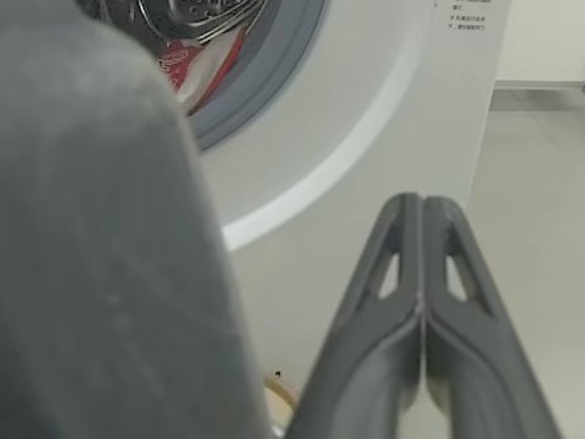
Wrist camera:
- pixel (x=276, y=105) z distance from camera (centimeters): 40.9
- camera range to pixel (x=413, y=66) (centimeters): 39.1
- Euclidean distance pixel (x=462, y=43) to pixel (x=382, y=36) (centimeters): 5.0
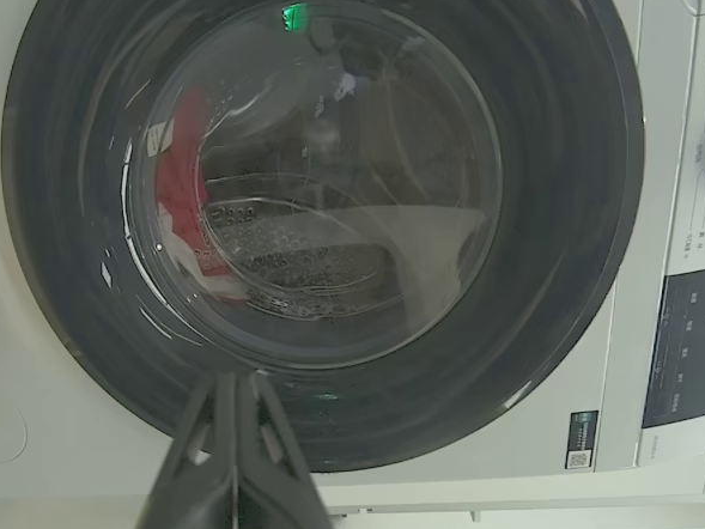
- pixel (x=465, y=335) z distance from camera (centimeters): 45.5
- camera range to pixel (x=423, y=412) (centimeters): 46.0
- Euclidean distance pixel (x=594, y=2) to pixel (x=357, y=281) (centimeters): 25.3
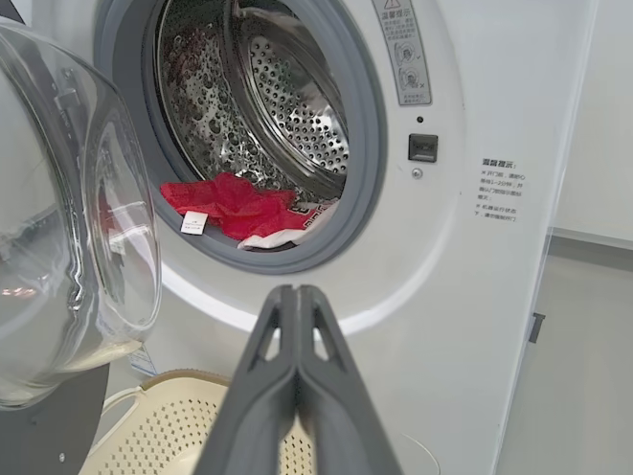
- pixel (x=443, y=42) z distance from camera (centimeters): 29.6
- camera range to pixel (x=20, y=468) (centimeters): 25.5
- Euclidean distance the cream basket at (x=163, y=449) to pixel (x=429, y=12) (centimeters): 56.1
